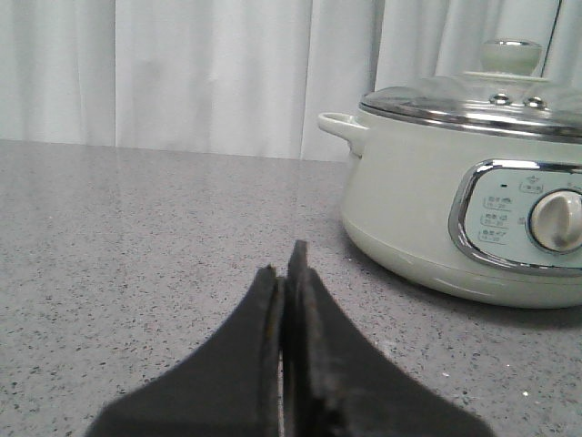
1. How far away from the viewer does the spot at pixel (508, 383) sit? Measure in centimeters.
25.8
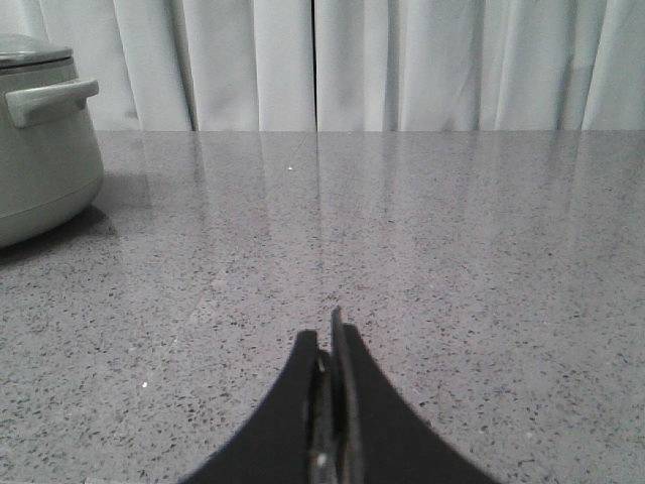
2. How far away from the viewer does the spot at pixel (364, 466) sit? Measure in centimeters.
6.4
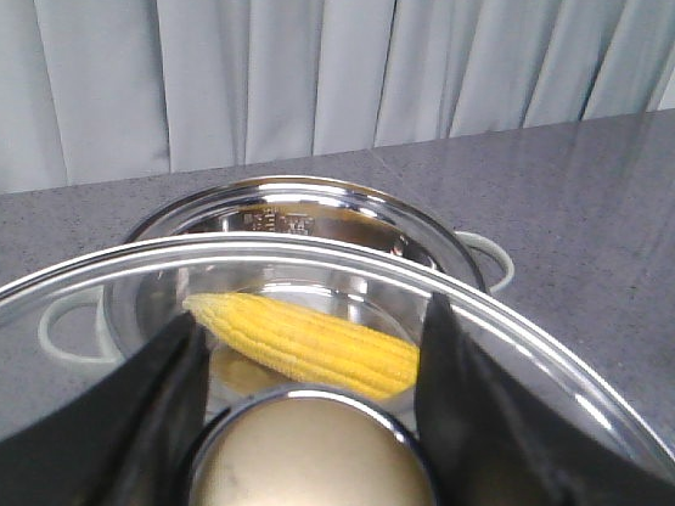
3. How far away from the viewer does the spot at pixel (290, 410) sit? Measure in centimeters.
10.1
